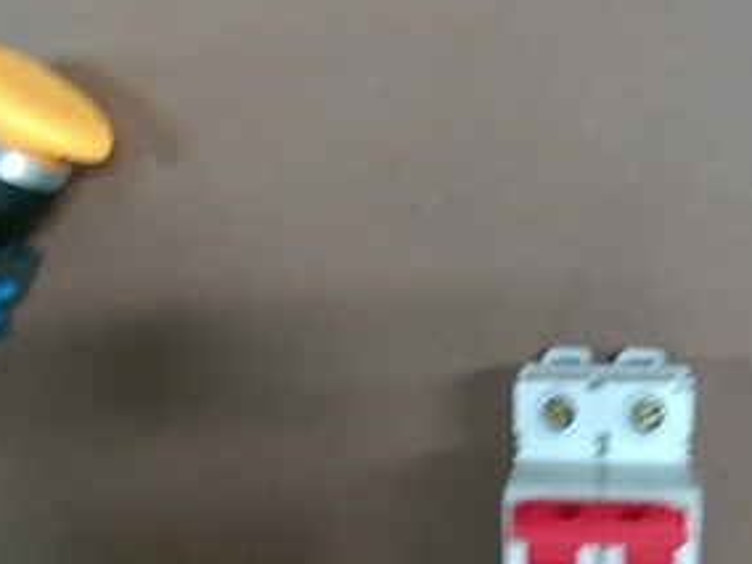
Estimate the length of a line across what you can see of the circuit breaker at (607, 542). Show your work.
Physical size ~ 3.6 cm
Edge pixels: (500, 540), (699, 545)
Size in the image = sqrt((699 - 500)**2 + (545 - 540)**2) = 199 px
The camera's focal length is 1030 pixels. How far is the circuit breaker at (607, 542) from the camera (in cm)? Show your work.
Distance from the camera = focal length * physical size / size in the image = 1030 * 3.6 / 199 = 18.6 cm
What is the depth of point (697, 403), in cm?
24.8
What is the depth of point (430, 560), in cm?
26.1
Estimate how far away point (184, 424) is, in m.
0.262
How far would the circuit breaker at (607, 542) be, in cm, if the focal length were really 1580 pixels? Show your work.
Distance from the camera = focal length * physical size / size in the image = 1580 * 3.6 / 199 = 28.6 cm
